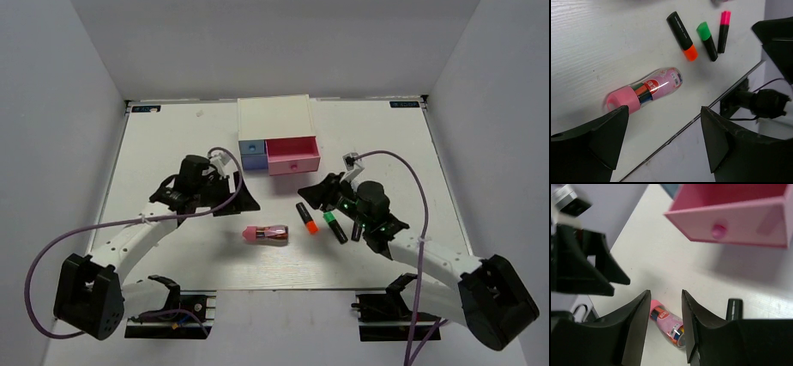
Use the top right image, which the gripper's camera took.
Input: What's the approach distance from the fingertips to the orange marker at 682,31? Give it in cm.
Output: ~19 cm
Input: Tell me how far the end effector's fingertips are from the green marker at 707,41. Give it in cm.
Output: ~26 cm
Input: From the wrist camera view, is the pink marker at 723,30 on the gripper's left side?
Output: no
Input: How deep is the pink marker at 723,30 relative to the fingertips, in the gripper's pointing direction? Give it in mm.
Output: ~289 mm
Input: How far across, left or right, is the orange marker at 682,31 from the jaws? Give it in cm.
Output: right 3 cm
